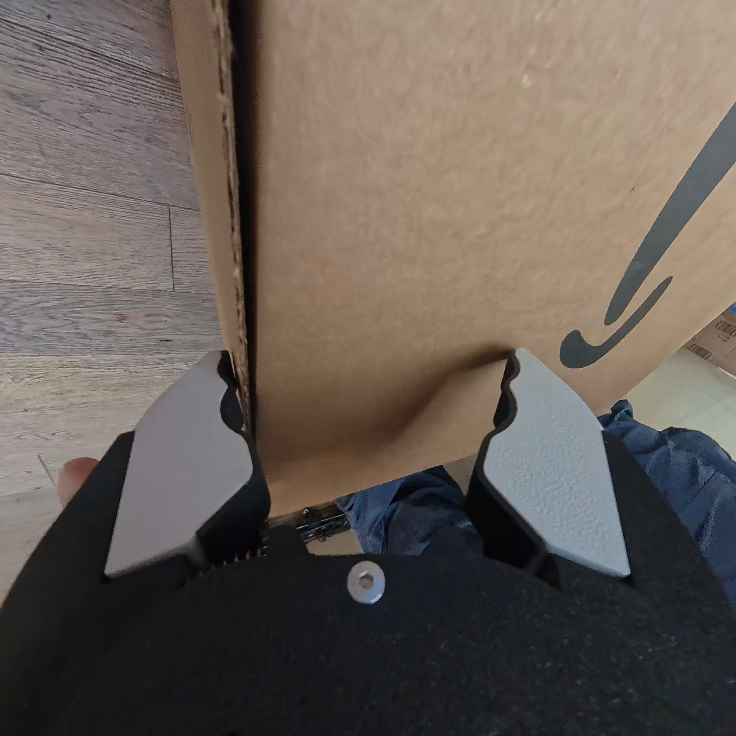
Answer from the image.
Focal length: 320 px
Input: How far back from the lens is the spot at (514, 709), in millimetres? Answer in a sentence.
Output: The spot at (514, 709) lies at roughly 38 mm from the camera.
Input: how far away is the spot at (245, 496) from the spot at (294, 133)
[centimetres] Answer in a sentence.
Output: As the crow flies, the spot at (294, 133) to the spot at (245, 496) is 7.0 cm.
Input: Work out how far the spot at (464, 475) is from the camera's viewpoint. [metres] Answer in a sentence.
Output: The depth of the spot at (464, 475) is 0.321 m.
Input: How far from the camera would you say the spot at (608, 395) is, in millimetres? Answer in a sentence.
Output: The distance from the camera to the spot at (608, 395) is 248 mm.
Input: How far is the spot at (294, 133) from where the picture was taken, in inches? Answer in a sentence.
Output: The spot at (294, 133) lies at roughly 2.1 in from the camera.
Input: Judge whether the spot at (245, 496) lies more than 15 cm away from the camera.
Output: no
